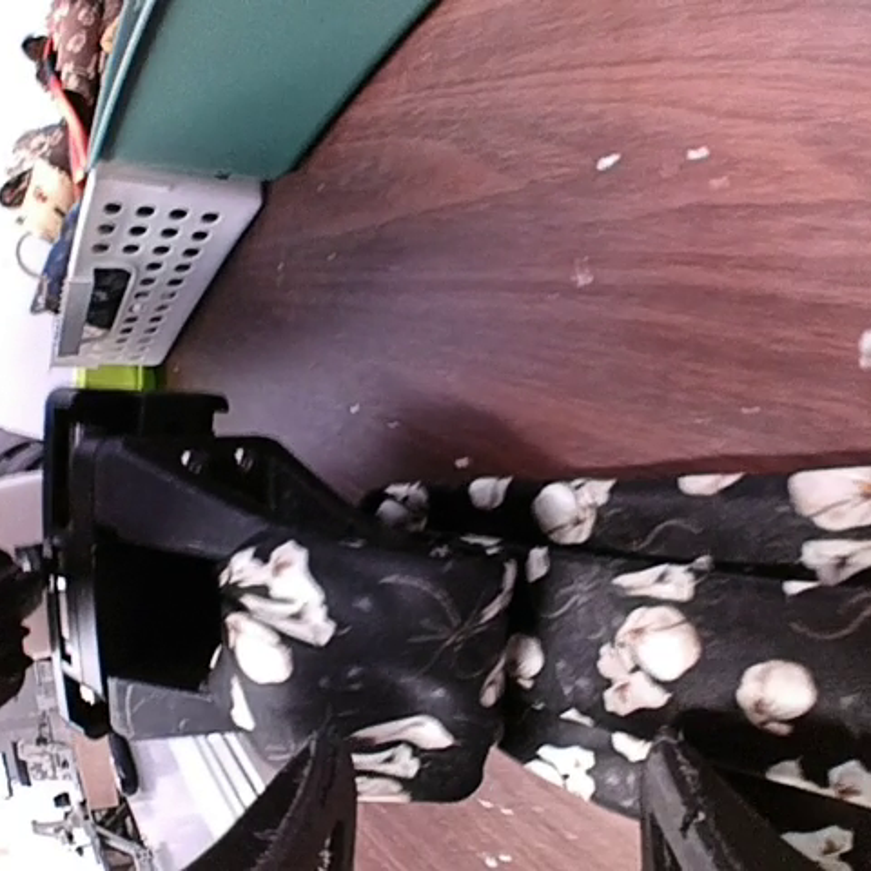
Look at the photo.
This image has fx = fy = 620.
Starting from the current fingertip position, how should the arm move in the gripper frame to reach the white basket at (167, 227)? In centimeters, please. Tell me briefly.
Move 14.6cm to the left, 7.4cm up and 19.7cm forward.

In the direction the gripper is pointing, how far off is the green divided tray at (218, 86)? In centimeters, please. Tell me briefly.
Around 13.6cm forward.

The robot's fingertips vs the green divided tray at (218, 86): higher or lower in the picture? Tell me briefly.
The robot's fingertips are lower in the picture.

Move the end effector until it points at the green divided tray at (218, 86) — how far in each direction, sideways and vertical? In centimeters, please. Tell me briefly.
Just 8.9cm to the left and 12.4cm up.

